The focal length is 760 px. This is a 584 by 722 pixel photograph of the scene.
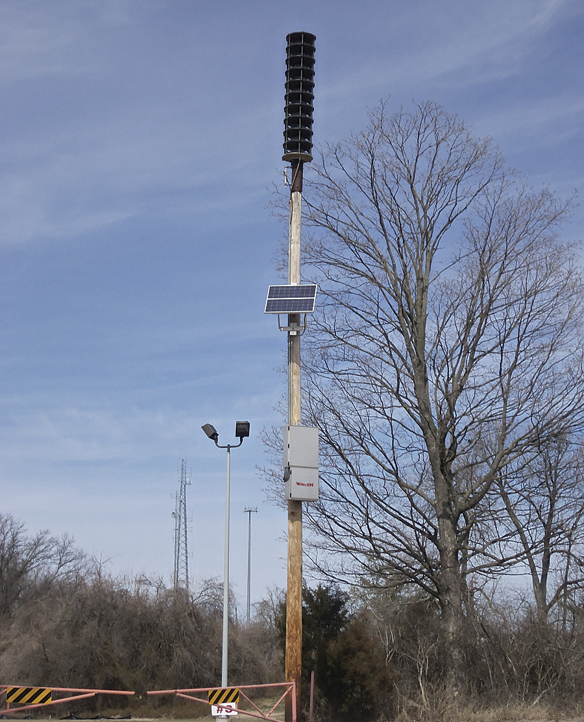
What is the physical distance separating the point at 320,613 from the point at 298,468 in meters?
7.67

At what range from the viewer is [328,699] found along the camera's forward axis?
727 inches

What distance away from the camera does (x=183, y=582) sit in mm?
30672

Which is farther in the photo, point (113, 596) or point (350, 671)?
point (113, 596)

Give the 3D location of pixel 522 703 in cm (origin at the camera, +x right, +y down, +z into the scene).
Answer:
(520, 772, 1703)

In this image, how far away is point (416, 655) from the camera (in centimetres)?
1816

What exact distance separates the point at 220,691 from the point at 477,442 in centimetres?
927

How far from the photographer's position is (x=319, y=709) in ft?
60.4

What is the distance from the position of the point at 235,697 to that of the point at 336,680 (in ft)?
22.5

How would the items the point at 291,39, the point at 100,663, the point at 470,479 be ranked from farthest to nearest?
1. the point at 100,663
2. the point at 470,479
3. the point at 291,39

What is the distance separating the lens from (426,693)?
55.7ft

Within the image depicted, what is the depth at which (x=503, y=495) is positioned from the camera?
59.0 ft

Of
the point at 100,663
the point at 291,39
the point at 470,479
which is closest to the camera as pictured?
the point at 291,39

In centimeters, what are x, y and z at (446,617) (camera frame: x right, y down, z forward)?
(360, 597, 1756)

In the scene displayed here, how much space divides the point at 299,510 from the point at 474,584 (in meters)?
7.08

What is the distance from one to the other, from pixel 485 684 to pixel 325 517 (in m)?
5.54

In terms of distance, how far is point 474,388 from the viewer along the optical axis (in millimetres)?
17969

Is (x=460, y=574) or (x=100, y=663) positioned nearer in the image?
(x=460, y=574)

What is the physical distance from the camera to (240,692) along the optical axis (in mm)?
12234

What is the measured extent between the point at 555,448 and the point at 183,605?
642 inches

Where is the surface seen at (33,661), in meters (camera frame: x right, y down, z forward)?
(-9.24, 10.75, 27.00)

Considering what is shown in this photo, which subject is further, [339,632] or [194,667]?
[194,667]

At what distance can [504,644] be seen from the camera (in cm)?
1858
